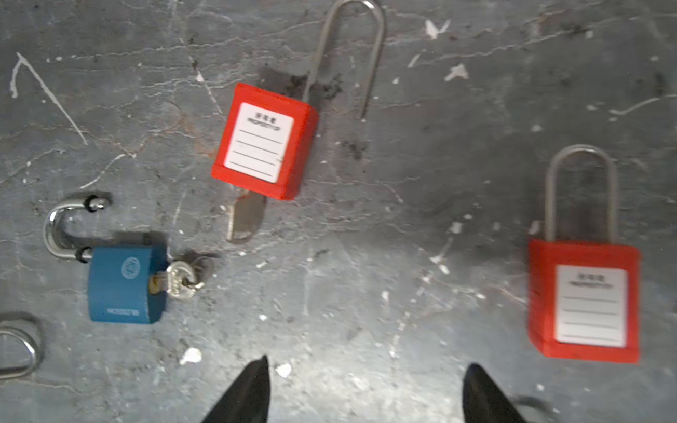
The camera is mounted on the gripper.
**Kindly provide the distance between the surface at (210, 364) and the surface at (538, 328).
1) 24.7 cm
2) 36.4 cm
3) 16.7 cm**
3)

**Depth check: is the surface at (538, 328) in front of the surface at (19, 218) from the camera's point of view?
1) No
2) Yes**
2)

**What's the depth to the surface at (207, 35)?
1) 7.6 cm
2) 12.1 cm
3) 19.2 cm
4) 30.6 cm**
3)

**How far away does the surface at (210, 364) sit from the point where this was shot?
1) 35.0 cm
2) 11.7 cm
3) 20.3 cm**
3)

**Estimate, in the real 3D scene, the distance from the surface at (510, 350) to the surface at (517, 379).**
1.3 cm

**If I'm looking through this camera, how far away is the surface at (517, 379)?
1) 25.1 cm
2) 17.2 cm
3) 11.7 cm
4) 8.0 cm**
2)

**The surface at (136, 289) is less than 30 cm from camera, true?
1) Yes
2) No**
1)

